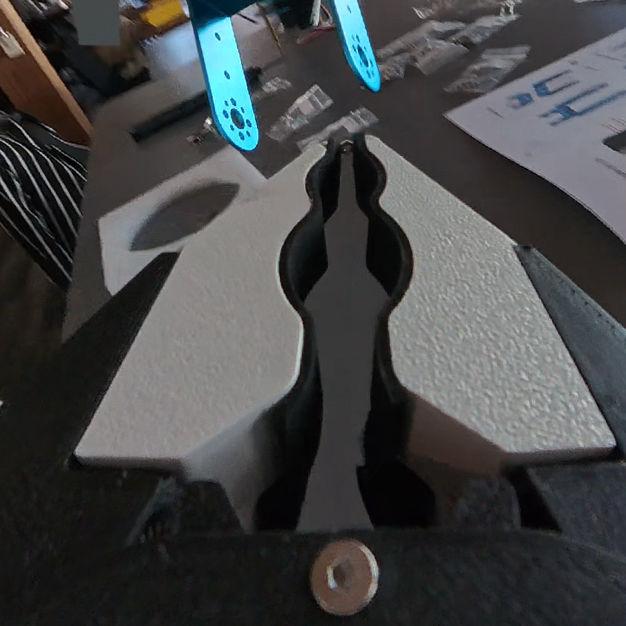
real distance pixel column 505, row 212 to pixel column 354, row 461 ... 5.4 in.
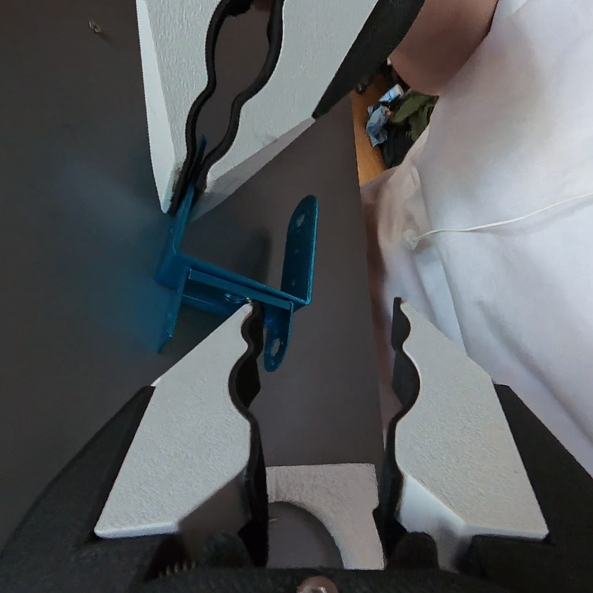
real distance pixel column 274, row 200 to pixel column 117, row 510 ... 6.8 in.
